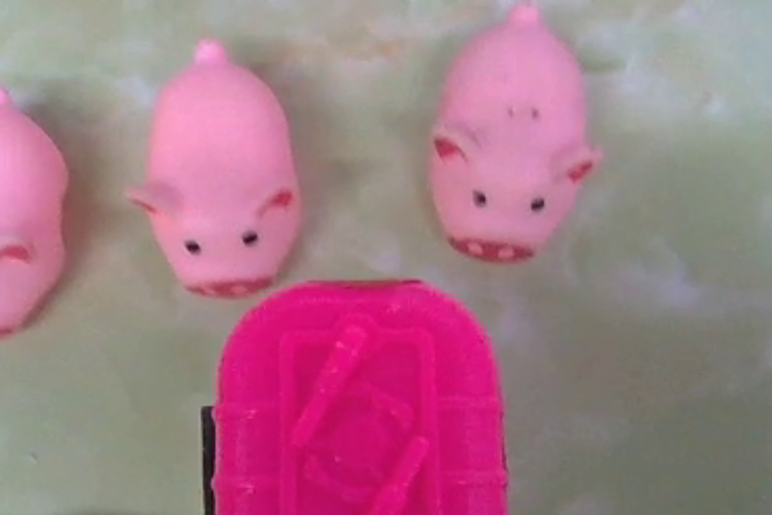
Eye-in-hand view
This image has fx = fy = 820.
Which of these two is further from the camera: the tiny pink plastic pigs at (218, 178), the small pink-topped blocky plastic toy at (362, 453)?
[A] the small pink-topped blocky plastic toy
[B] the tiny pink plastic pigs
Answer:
B
